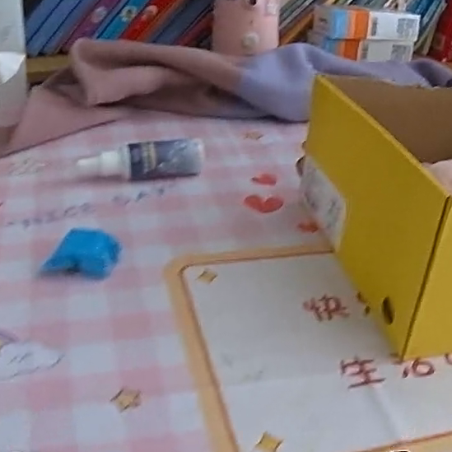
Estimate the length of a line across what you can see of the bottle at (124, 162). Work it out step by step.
Real span ≈ 11.7 cm
Opposite edges: (76, 166), (204, 156)
Span in the image = sqrt((204 - 76)^2 + (166 - 156)^2) = 128 px
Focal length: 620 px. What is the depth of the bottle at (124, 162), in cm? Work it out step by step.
Distance from the camera = focal length * real span / span in the image = 620 * 11.7 / 128 = 56.7 cm
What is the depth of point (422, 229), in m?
0.33
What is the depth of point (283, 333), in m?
0.40
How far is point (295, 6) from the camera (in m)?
0.77
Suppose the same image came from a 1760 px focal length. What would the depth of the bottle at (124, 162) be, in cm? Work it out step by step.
Distance from the camera = focal length * real span / span in the image = 1760 * 11.7 / 128 = 160.9 cm
